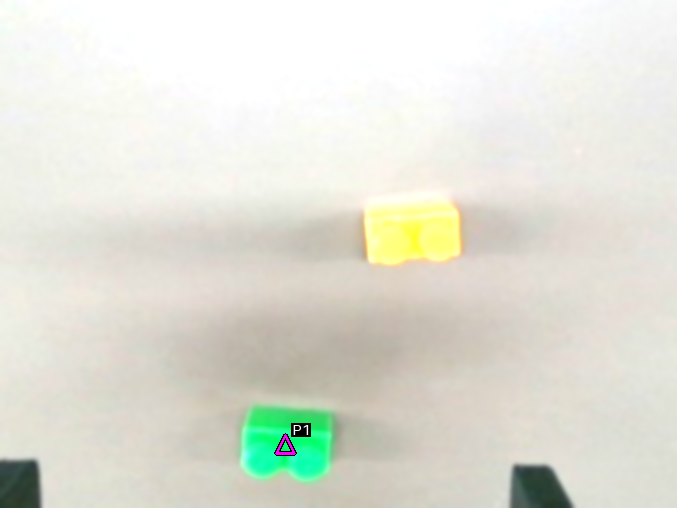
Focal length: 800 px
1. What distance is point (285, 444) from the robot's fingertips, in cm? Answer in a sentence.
The straight-line distance between the gripper tips and point (285, 444) is 42.5 centimeters.
